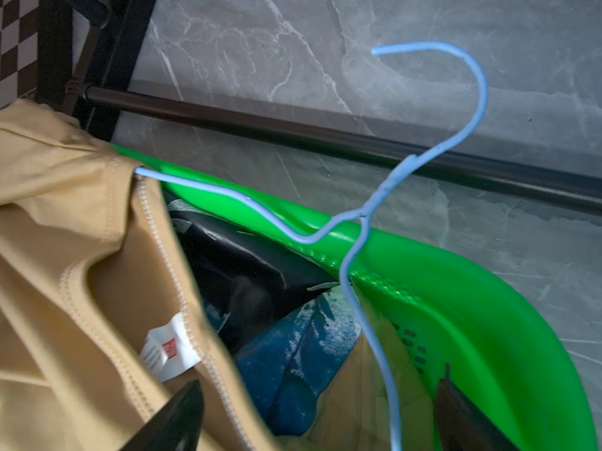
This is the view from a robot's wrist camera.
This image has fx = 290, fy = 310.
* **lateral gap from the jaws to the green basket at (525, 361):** Right by 8 cm.
